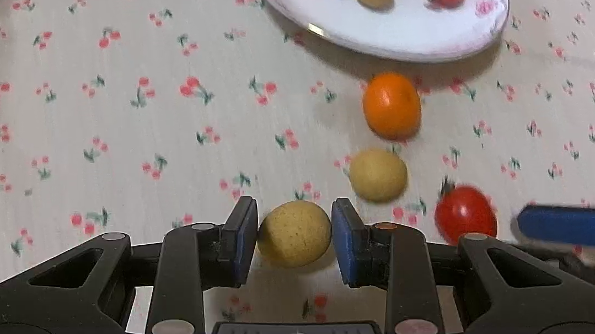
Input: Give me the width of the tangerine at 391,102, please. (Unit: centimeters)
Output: about 3.1 centimeters
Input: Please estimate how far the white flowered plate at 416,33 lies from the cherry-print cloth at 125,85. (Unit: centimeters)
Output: about 18.2 centimeters
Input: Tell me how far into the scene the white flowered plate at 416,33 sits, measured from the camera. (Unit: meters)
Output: about 0.258 meters
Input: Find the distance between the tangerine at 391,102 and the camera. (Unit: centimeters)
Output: about 20.8 centimeters
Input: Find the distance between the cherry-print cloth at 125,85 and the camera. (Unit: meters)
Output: about 0.217 meters
